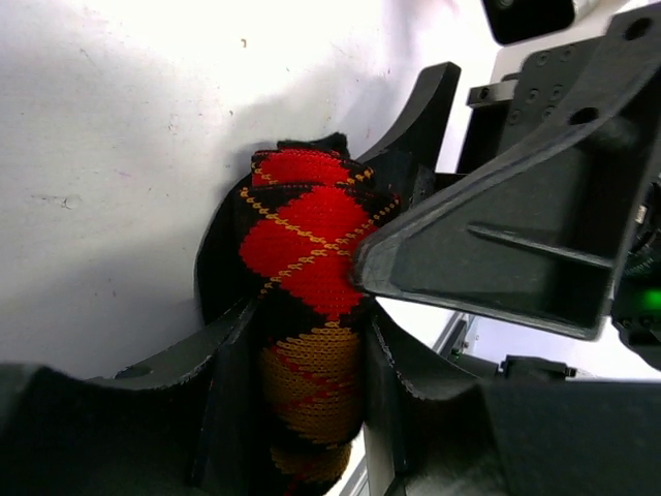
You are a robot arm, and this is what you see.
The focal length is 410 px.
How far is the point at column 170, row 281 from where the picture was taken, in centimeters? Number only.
12.2

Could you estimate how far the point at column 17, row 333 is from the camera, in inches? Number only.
3.4

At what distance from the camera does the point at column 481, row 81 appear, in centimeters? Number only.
44.3

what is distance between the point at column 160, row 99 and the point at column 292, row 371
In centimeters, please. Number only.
8.1

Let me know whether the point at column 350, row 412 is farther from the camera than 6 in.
No

